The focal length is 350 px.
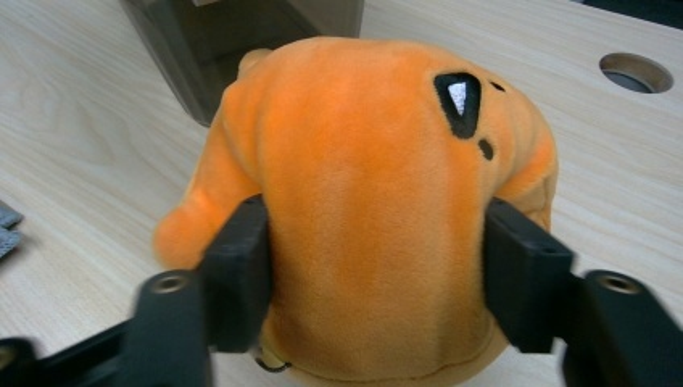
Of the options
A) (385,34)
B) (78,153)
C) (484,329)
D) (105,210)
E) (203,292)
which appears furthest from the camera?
(385,34)

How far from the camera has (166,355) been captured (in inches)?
1.88

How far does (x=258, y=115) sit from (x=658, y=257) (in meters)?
0.210

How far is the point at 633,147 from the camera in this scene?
221mm

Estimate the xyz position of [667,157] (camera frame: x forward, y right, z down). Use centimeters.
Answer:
(21.6, 20.3, -2.2)

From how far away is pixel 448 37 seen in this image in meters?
0.291

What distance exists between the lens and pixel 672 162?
21.4cm

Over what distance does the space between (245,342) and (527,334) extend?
5.6cm

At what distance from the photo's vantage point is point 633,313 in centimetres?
5.6

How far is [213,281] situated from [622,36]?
0.377 metres

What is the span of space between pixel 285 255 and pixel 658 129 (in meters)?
0.273

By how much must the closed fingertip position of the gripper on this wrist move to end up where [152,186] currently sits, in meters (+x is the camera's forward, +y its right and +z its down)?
(0.093, -0.120, -0.011)

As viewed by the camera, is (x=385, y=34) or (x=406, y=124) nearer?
(x=406, y=124)

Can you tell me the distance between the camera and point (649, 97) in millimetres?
248

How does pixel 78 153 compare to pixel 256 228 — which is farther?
pixel 78 153

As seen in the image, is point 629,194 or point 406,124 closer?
point 406,124

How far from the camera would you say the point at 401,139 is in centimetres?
7.8

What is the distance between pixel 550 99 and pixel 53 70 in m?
0.372

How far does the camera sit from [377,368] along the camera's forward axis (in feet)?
0.266

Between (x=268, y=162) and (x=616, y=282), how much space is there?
75 millimetres

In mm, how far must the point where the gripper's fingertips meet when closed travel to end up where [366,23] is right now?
246

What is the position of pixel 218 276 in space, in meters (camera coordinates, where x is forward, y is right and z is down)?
(0.066, -0.023, 0.016)

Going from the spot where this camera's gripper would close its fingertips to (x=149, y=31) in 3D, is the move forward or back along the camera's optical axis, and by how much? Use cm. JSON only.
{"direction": "forward", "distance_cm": 6.1}

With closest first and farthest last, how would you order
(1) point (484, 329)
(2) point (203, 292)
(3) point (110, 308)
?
(2) point (203, 292) < (1) point (484, 329) < (3) point (110, 308)

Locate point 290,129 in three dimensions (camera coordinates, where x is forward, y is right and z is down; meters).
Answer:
(0.084, -0.012, -0.015)

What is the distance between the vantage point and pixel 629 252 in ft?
0.590

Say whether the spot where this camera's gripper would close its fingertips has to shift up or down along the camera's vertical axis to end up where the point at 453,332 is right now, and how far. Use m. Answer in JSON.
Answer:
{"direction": "down", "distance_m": 0.026}
